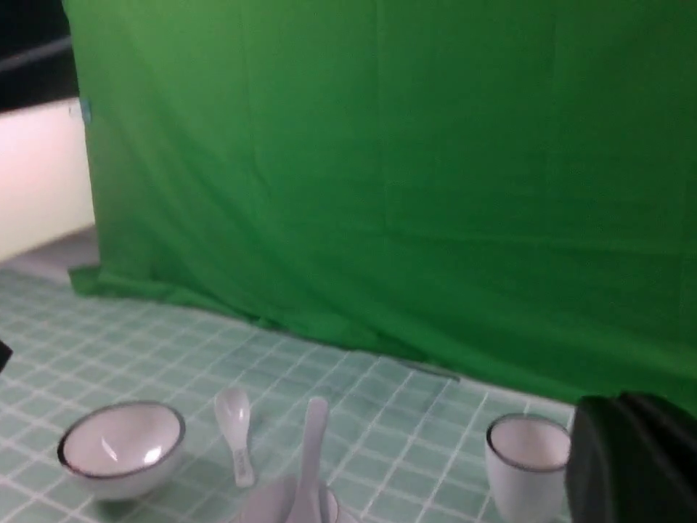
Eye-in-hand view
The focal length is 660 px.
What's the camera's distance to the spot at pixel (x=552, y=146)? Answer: 70.1 cm or so.
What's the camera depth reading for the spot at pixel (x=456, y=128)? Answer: The camera is 74.6 cm from the spot at pixel (x=456, y=128).
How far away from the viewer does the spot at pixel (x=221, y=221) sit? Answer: The depth is 94.6 cm.
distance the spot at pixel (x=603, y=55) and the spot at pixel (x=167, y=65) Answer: About 56.8 cm, straight-line.
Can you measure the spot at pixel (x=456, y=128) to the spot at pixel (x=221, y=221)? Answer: About 37.4 cm.
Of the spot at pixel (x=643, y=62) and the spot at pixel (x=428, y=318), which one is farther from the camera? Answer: The spot at pixel (x=428, y=318).
